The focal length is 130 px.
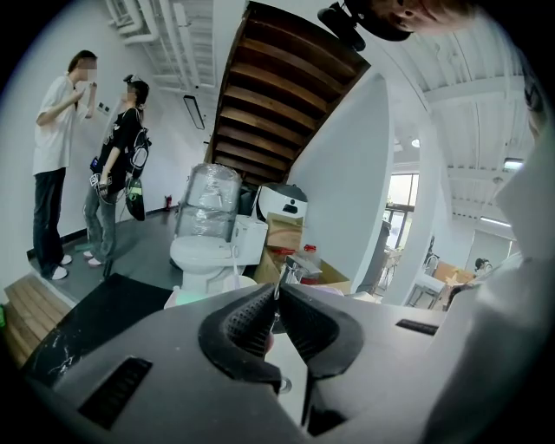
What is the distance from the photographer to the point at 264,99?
123.3cm

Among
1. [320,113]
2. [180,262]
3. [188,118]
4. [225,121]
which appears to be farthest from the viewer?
[188,118]

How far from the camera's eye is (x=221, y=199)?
1193 mm

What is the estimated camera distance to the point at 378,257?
4.314 ft

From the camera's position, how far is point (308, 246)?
3.904 ft

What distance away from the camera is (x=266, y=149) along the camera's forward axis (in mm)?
1834

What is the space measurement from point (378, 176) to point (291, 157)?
1.443 meters

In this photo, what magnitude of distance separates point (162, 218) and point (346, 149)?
146.52 inches

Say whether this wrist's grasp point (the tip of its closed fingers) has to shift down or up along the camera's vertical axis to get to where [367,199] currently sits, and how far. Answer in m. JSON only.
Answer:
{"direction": "up", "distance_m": 0.218}

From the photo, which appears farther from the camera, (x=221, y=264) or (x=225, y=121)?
(x=225, y=121)

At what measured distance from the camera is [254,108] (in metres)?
1.325

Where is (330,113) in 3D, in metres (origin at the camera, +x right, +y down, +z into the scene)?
(0.648, -1.309, 1.269)

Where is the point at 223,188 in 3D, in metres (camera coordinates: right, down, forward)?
(-0.522, -0.304, 1.186)

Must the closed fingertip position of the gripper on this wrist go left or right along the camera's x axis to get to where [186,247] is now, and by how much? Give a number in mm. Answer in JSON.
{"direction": "left", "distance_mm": 635}

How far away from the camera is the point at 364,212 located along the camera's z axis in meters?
0.897

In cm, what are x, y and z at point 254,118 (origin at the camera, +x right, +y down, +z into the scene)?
(-30.5, -134.3, 145.5)

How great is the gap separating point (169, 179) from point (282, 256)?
3.565m

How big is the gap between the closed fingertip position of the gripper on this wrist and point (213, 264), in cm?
87.8

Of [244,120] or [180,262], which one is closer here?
[180,262]

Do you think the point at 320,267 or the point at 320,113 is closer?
the point at 320,267

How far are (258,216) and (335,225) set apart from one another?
2.491 ft

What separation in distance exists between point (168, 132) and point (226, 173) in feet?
7.706

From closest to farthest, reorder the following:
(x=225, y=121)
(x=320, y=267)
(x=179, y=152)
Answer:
(x=320, y=267) < (x=225, y=121) < (x=179, y=152)

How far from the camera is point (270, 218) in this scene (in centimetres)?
113.0

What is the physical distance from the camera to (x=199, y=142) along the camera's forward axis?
11.479 feet

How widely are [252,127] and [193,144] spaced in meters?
2.944

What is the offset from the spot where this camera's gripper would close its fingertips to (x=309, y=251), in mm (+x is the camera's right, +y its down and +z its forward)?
(280, 238, 1052)
